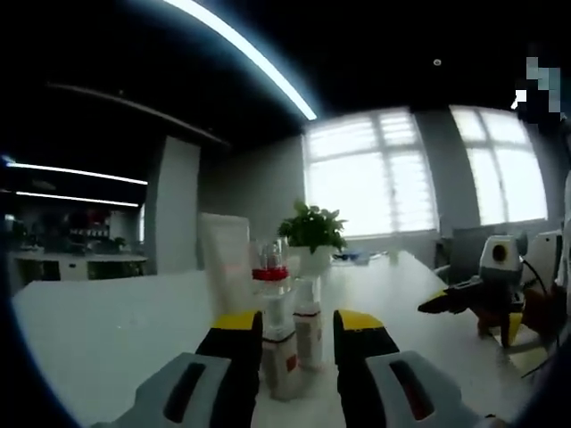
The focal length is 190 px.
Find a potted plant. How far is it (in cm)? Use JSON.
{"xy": [312, 232], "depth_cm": 94.8}
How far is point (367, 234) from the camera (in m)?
2.268
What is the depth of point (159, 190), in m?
2.073
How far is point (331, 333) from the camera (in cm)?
27.5
